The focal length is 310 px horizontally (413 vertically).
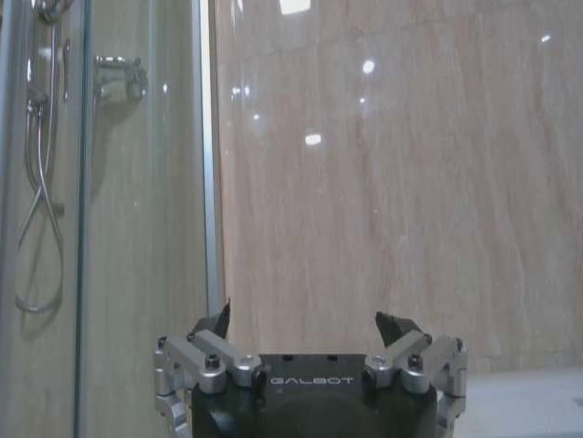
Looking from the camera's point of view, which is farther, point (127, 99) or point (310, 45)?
point (310, 45)

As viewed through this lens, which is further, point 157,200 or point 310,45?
point 310,45

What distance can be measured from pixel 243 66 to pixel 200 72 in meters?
0.122

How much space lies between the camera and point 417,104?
736 mm

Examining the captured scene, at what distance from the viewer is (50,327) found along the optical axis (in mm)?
741

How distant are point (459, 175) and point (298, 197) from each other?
1.234 feet

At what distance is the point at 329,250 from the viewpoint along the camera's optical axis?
0.706m

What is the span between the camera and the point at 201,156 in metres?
0.750

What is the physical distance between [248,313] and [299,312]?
123 mm

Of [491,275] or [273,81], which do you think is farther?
[273,81]

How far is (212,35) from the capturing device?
83.3 centimetres

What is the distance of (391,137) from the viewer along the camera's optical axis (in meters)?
0.732

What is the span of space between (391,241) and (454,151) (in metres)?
0.219

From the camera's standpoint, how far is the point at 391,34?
784 millimetres

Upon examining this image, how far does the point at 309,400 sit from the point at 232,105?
2.570 ft

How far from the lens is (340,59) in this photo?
31.28 inches

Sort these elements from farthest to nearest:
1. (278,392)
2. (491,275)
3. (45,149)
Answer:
(45,149) → (491,275) → (278,392)

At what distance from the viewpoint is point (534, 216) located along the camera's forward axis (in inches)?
25.67

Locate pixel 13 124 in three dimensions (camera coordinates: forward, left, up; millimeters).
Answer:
(307, 282, 72)

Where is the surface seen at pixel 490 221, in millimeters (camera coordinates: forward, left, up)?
(664, -441, -5)

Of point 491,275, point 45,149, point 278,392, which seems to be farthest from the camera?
point 45,149

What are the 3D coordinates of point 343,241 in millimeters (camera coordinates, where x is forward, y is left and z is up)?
(705, -121, -40)

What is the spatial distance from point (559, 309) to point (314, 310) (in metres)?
0.509
